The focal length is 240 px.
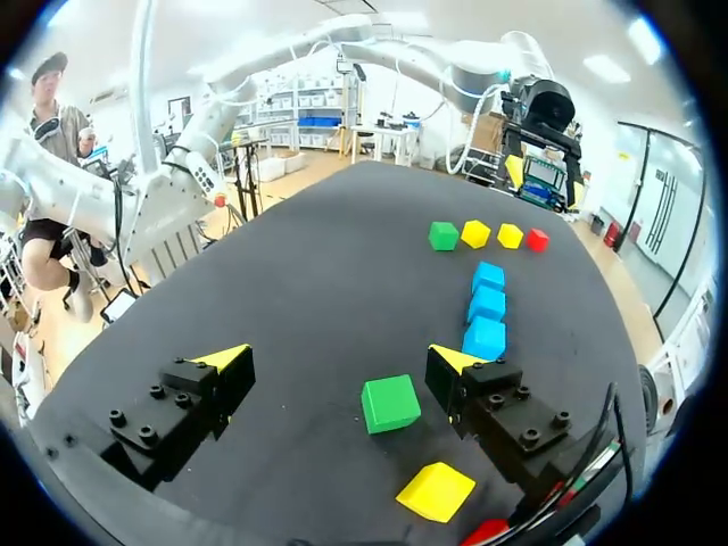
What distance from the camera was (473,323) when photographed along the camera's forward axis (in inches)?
7.19

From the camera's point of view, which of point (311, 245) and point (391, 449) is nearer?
point (391, 449)

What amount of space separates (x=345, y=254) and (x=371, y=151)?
405.5 centimetres

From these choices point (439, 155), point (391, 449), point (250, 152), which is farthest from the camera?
point (439, 155)

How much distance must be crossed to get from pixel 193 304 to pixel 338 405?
0.179 metres

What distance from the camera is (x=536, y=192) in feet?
9.692

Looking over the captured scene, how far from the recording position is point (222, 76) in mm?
436

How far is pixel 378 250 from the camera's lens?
30.6 cm

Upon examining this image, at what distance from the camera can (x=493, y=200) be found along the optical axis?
1.671 feet

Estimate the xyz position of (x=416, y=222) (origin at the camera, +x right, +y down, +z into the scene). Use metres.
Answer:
(0.113, -0.068, 0.379)

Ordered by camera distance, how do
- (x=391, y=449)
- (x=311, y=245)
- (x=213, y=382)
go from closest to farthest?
(x=213, y=382) → (x=391, y=449) → (x=311, y=245)

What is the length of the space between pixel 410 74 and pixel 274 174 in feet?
8.999

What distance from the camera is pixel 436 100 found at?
3144 mm

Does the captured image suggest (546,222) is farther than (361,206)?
Yes

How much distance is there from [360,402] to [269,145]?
4.152 meters

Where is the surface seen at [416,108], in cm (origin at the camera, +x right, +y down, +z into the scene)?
(118.3, -265.9, 336.3)

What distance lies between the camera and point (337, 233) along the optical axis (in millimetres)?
336

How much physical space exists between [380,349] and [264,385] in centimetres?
9.8

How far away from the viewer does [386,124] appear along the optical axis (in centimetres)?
221.7

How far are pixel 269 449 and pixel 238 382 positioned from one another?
0.256 feet

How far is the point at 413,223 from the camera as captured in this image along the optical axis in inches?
14.78

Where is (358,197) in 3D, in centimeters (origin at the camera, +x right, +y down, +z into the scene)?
(2.1, -12.8, 44.8)

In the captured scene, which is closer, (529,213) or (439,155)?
(529,213)
